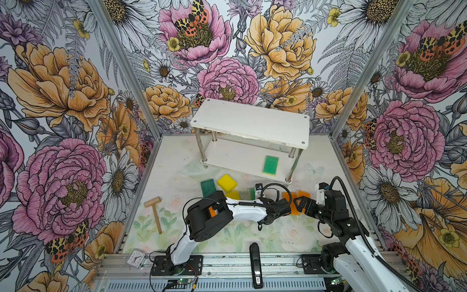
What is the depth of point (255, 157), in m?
1.042
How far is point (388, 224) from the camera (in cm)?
83.4
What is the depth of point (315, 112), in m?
1.166
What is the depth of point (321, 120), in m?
1.221
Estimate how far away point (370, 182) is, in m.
0.948
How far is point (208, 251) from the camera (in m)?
0.790
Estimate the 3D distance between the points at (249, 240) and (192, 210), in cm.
41.1
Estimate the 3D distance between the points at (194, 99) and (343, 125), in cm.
95.2
